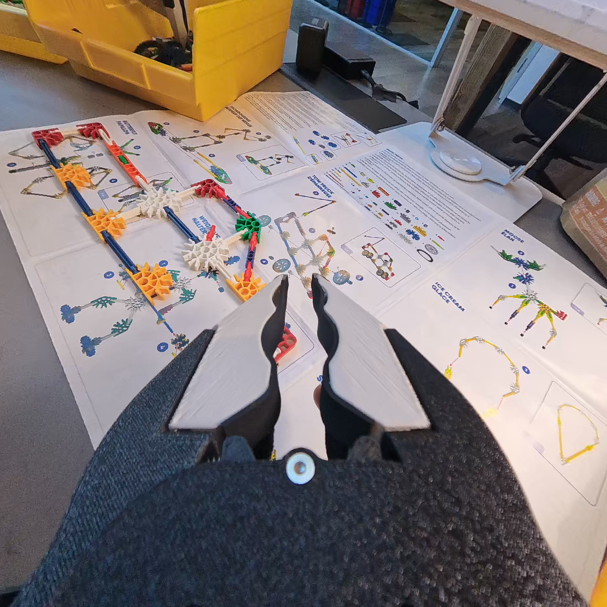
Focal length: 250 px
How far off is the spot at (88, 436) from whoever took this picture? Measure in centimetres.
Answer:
14cm
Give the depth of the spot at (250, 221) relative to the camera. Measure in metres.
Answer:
0.24m
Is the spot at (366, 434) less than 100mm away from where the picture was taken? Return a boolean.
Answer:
true
